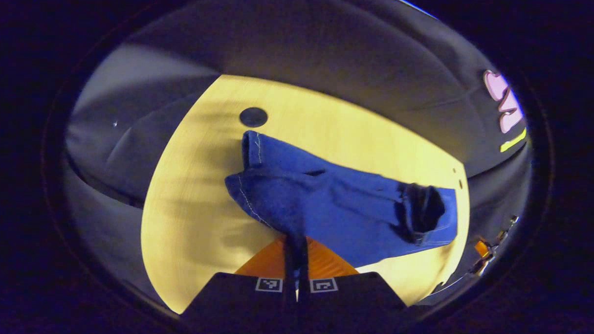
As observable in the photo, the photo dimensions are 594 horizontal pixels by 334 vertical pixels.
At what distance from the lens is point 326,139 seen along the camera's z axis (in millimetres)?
261

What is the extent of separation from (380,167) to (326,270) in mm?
241

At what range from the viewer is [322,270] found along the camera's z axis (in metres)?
0.08

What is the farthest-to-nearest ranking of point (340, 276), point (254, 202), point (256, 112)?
point (256, 112) → point (254, 202) → point (340, 276)

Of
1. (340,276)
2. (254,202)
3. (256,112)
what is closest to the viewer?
(340,276)

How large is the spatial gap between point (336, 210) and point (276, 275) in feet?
0.47

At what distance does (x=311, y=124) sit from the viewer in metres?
0.27

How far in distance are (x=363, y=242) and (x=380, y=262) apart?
0.231 feet

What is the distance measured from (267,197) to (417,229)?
26.0 centimetres

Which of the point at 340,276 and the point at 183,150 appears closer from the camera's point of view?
the point at 340,276

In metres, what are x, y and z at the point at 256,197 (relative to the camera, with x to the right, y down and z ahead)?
(-0.046, 0.039, 0.170)

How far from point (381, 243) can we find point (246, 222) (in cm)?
20.2

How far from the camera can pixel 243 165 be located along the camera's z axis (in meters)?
0.21

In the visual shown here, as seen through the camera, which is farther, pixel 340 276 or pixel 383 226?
pixel 383 226

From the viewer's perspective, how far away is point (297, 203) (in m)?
0.18

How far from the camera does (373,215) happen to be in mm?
207

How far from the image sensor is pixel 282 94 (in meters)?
0.28

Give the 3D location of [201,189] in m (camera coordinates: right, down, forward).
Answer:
(-0.130, 0.034, 0.183)

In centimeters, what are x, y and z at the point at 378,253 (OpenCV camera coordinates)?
(12.3, 14.8, 17.9)

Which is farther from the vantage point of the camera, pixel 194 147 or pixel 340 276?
pixel 194 147

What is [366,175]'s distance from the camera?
228mm

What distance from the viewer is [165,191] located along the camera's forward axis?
0.17 metres

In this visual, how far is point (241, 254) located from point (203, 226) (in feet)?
0.21
